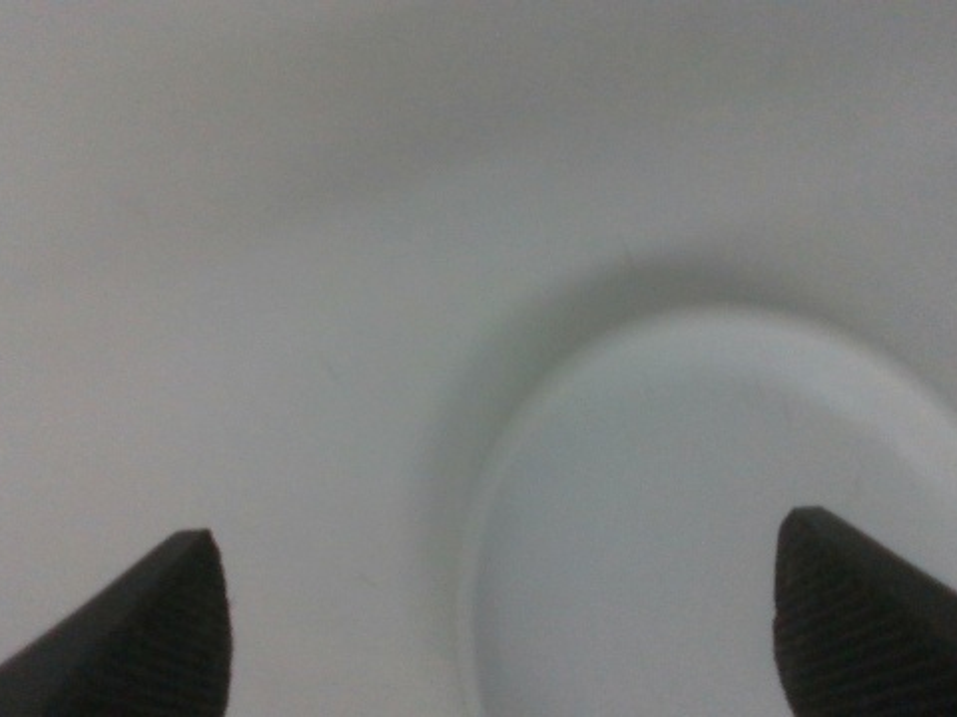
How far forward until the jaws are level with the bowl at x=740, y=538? 15.3 centimetres.
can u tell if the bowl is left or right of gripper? Right.
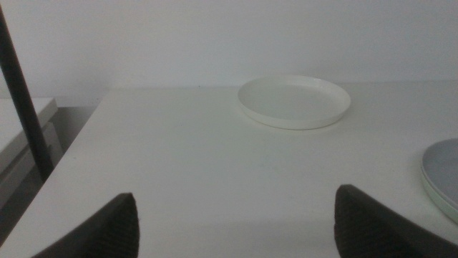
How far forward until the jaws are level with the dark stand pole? 29.1 centimetres.
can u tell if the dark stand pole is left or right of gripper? Left.
